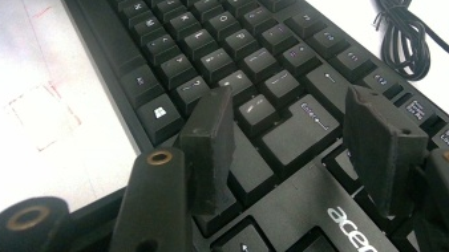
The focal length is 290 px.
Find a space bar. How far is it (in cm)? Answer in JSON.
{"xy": [120, 49], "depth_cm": 16.3}
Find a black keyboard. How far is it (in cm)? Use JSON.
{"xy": [193, 23], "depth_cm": 17.2}
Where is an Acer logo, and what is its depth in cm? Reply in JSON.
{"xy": [350, 228], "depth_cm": 11.2}
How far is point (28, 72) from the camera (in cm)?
17.7
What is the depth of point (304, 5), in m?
0.18
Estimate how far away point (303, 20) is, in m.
0.17
